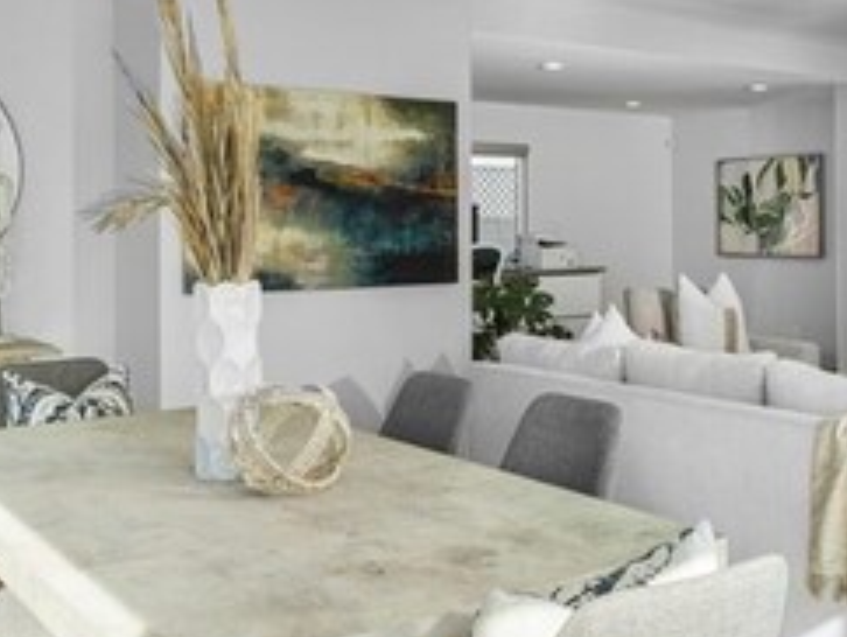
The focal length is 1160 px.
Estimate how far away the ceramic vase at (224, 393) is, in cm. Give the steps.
Edges: (228, 282), (228, 481)
True size ≈ 39.0 cm
Size in the image = 481 − 282 = 199 px
Distance from the camera = focal length × true size ÷ size in the image = 1160 × 39.0 ÷ 199 = 227.3 cm
